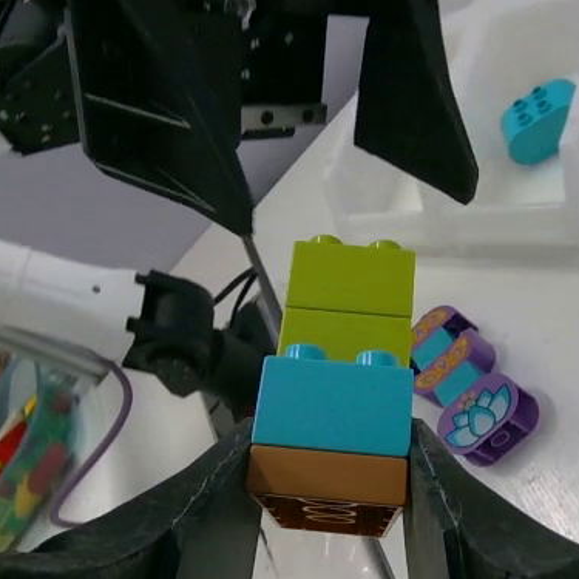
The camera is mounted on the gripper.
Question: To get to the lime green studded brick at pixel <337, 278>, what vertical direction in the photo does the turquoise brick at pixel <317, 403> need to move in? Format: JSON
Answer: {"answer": "up"}

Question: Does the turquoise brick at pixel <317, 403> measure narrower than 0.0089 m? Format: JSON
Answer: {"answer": false}

